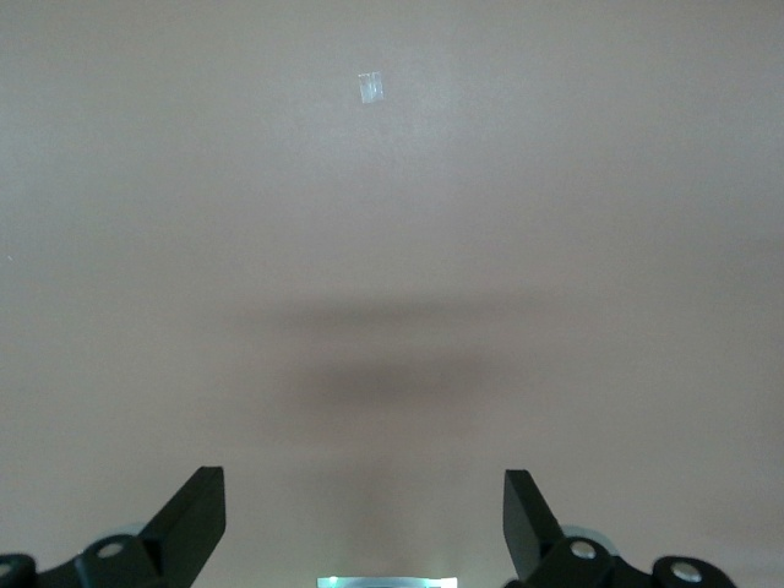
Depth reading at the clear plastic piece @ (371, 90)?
About 51.3 cm.
